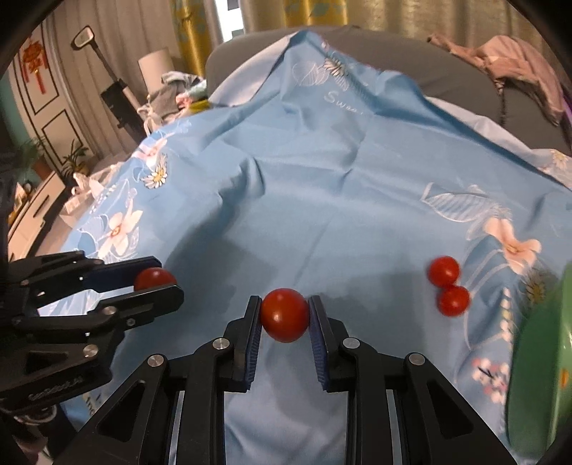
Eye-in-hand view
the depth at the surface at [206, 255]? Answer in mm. Close to 192 mm.
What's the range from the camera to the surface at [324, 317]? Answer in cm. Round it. Depth: 10 cm.
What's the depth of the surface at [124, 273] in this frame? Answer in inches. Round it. Looks like 5 in.
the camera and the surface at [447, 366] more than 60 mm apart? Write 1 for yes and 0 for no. 1
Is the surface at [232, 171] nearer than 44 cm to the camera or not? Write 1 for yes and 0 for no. 1
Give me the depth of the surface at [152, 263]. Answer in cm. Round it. Approximately 14 cm.
